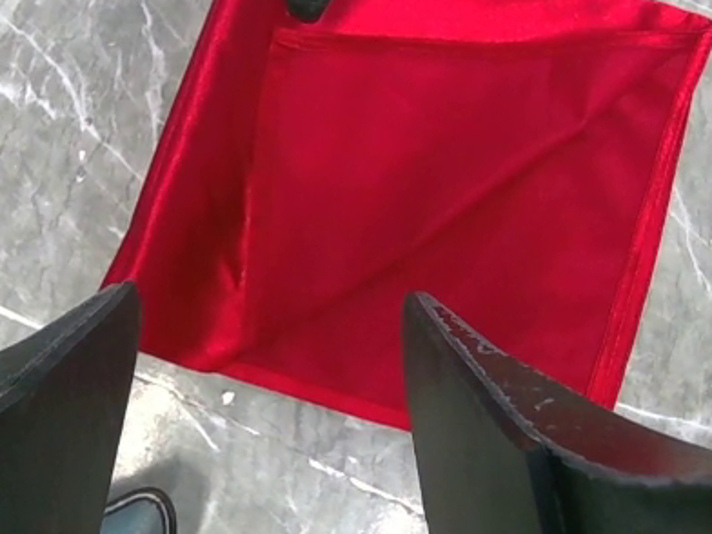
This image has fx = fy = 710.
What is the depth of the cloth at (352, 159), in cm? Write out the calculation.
True span ≈ 23.5 cm
Opposite edges: (174, 105), (653, 252)
Span in the image = √((653 - 174)² + (252 - 105)²) = 501 px
Distance from the camera = focal length · true span / span in the image = 710 · 23.5 / 501 = 33.3 cm
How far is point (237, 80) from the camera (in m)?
0.335
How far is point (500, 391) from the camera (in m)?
0.090
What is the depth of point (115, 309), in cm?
13.1
